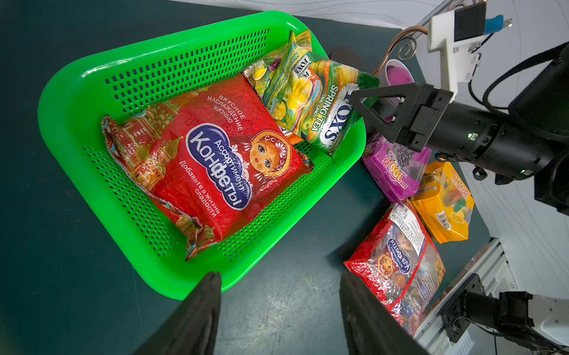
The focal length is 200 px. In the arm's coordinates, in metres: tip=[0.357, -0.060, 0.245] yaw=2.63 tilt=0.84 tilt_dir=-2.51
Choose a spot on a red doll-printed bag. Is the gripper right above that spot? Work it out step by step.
Red doll-printed bag: at (215, 159)
Where the gripper would land: (224, 253)
Gap right in the picture ≈ -0.020 m
Gap up in the picture ≈ 0.107 m
Picture right, in the arm's axes = (cos(yaw), sin(yaw)) = (cos(2.63), sin(2.63)) = (-0.872, 0.490)
Picture up, in the arm's axes = (-sin(yaw), cos(yaw)) = (-0.490, -0.872)
Move = gap right × picture right + gap up × picture up = -0.020 × (-0.872, 0.490) + 0.107 × (-0.490, -0.872) = (-0.035, -0.103) m
Target = tip + move = (0.357, -0.060) + (-0.035, -0.103) = (0.322, -0.163) m
Distance to move = √((-0.035)² + (-0.103)²) = 0.109 m
Lined up (within 0.02 m)? 0.109 ≥ 0.02, so no
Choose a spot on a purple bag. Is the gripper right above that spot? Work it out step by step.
Purple bag: at (391, 172)
Where the gripper would land: (224, 253)
Gap right in the picture ≈ 0.333 m
Gap up in the picture ≈ 0.136 m
Picture right, in the arm's axes = (cos(yaw), sin(yaw)) = (cos(2.63), sin(2.63)) = (-0.872, 0.490)
Picture up, in the arm's axes = (-sin(yaw), cos(yaw)) = (-0.490, -0.872)
Move = gap right × picture right + gap up × picture up = 0.333 × (-0.872, 0.490) + 0.136 × (-0.490, -0.872) = (-0.357, 0.045) m
Target = tip + move = (0.357, -0.060) + (-0.357, 0.045) = (0.000, -0.015) m
Distance to move = √((-0.357)² + 0.045²) = 0.360 m
Lined up (within 0.02 m)? 0.360 ≥ 0.02, so no
